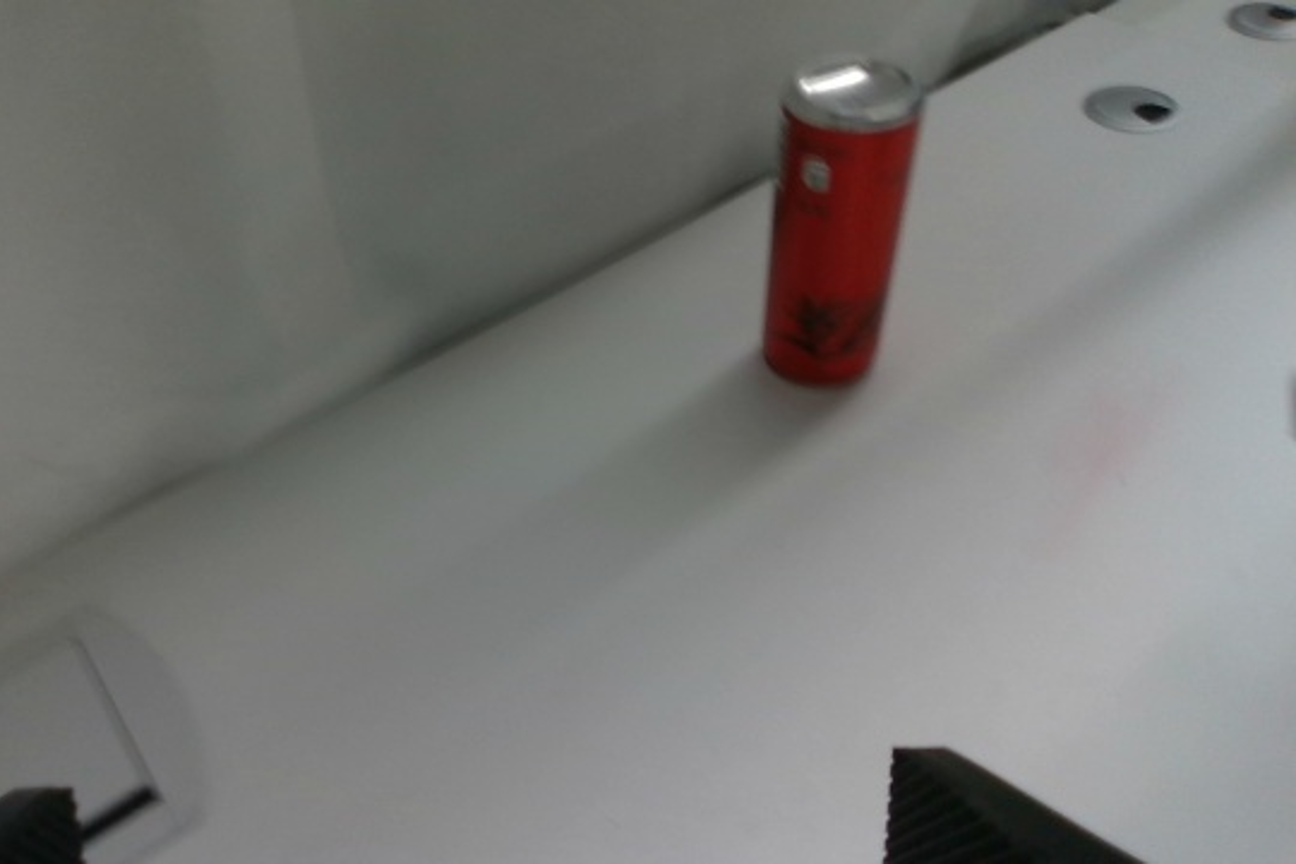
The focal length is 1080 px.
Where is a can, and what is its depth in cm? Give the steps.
Pixel: (850, 99)
Edge pixels: (809, 382), (859, 59)
Span in pixels = sqrt((859 - 809)^2 + (382 - 59)^2) = 327 px
Real span: about 13.5 cm
Depth = focal length * real span / span in pixels = 1080 * 13.5 / 327 = 44.6 cm
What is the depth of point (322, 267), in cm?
49.1
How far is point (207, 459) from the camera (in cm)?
51.5
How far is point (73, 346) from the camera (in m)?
0.434
